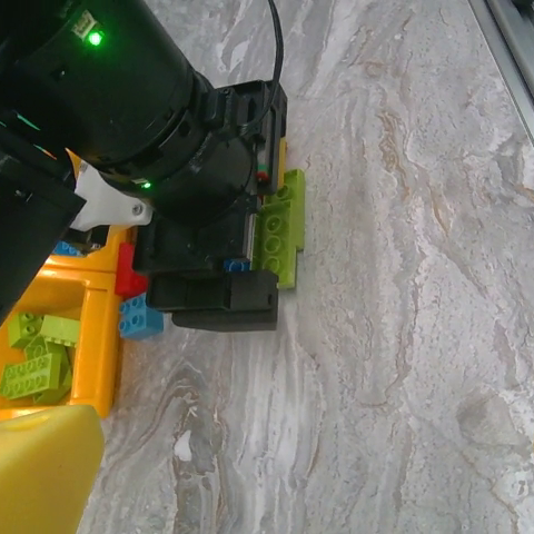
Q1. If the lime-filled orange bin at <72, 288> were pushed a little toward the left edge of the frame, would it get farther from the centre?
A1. yes

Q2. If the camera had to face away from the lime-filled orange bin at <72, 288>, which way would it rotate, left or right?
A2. right

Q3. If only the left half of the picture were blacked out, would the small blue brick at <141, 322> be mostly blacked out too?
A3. yes

